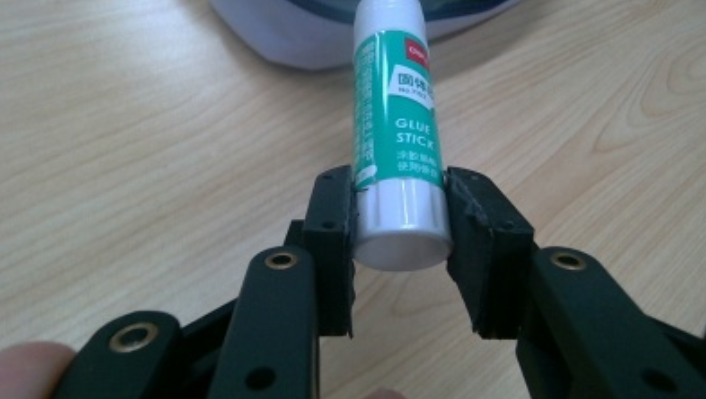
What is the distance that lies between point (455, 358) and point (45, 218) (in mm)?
153

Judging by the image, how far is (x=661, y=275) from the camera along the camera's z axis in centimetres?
15.3

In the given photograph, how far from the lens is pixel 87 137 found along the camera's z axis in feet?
0.525

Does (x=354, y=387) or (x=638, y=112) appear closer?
(x=354, y=387)

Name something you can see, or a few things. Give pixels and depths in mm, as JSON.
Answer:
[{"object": "open dark pencil case", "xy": [313, 33], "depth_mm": 162}]

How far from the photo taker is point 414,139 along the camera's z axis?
0.091 meters

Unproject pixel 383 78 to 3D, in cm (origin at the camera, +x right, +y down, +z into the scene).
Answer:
(0.8, -3.2, 10.1)

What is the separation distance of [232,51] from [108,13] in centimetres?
7.0

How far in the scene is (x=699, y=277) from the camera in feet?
0.506

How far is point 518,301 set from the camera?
7.6 cm

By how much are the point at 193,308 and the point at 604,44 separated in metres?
0.262

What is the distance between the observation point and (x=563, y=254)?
0.236 feet

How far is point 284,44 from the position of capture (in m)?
0.169

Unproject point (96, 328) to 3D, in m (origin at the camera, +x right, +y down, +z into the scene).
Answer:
(-0.082, 0.041, 0.125)

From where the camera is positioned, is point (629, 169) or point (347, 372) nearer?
point (347, 372)

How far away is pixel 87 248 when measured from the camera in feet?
0.451

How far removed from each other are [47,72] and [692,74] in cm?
34.2

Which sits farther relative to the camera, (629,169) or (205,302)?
(629,169)
